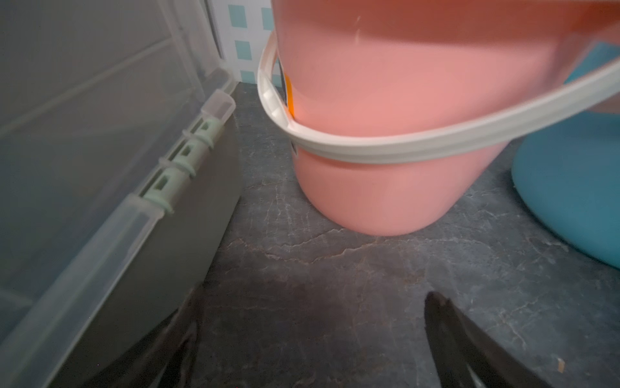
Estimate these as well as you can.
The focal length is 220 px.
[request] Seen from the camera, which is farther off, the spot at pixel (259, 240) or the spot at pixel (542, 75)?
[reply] the spot at pixel (259, 240)
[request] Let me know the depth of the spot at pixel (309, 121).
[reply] around 0.134 m
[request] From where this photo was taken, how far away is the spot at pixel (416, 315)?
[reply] around 0.162 m
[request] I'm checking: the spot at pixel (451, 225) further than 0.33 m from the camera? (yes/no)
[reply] no
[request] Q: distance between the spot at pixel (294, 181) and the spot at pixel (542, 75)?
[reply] around 0.196 m
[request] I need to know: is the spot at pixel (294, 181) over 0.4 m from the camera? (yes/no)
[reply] no
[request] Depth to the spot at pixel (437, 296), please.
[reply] around 0.088 m
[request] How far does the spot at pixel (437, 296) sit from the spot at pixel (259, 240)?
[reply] around 0.148 m
